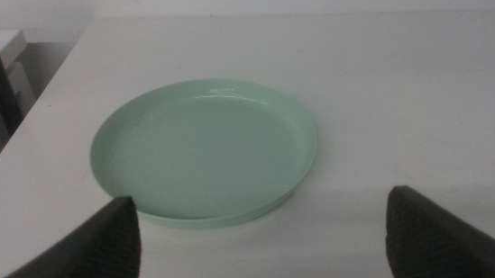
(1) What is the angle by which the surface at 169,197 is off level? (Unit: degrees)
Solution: 0
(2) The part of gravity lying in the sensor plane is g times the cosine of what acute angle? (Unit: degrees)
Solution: 37
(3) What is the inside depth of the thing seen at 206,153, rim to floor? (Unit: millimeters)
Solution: 15
